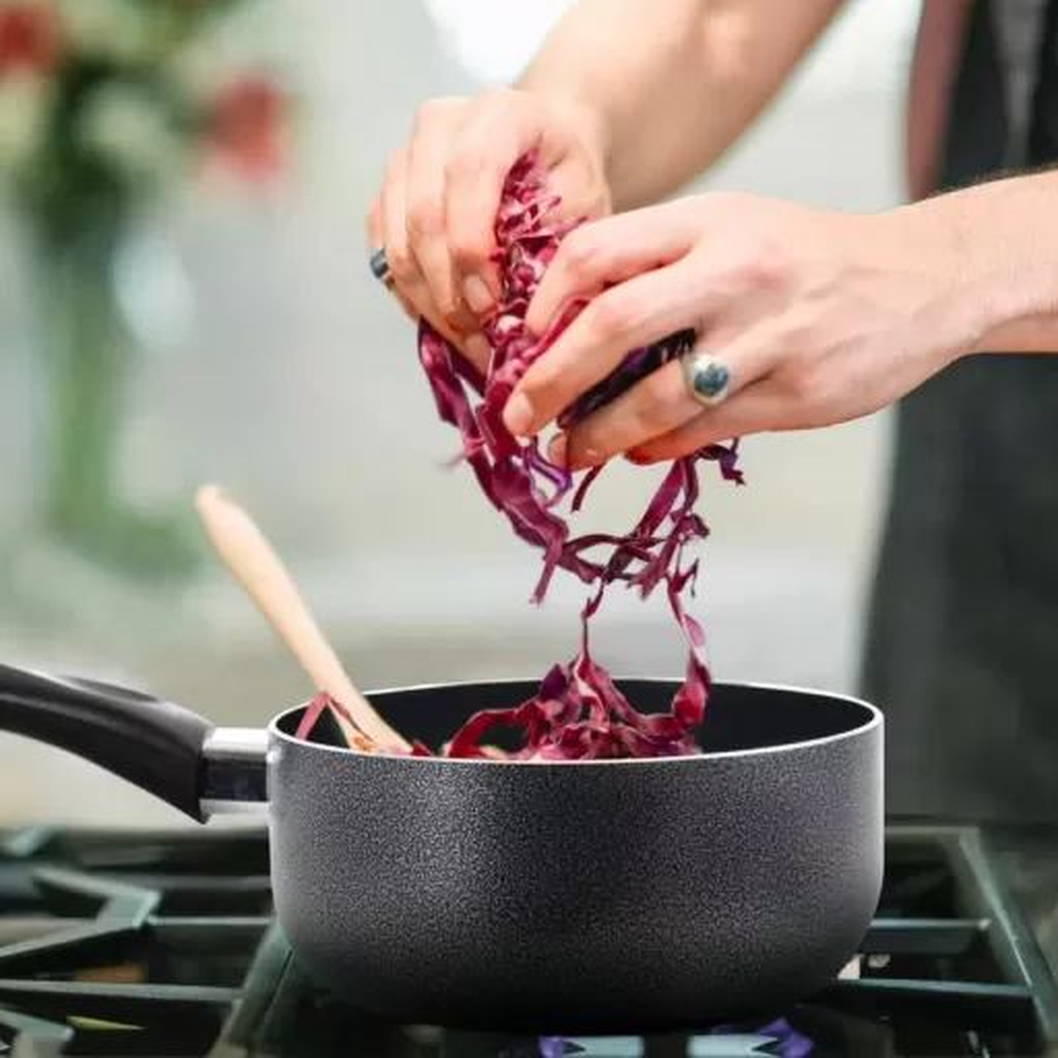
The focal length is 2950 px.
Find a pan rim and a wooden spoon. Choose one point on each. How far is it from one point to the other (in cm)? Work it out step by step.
Pan rim: pixel (596, 763), depth ≈ 76.8 cm
Wooden spoon: pixel (286, 610), depth ≈ 92.6 cm
Gap in the image plane ≈ 10.3 cm
Depth gap = 92.6 - 76.8 = 15.8 cm
Distance = √(gap in the image plane² + depth gap²) = √(10.3² + 15.8²) = 18.9 cm
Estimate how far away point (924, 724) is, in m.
1.339
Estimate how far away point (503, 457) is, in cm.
90.7
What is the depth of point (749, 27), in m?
1.273
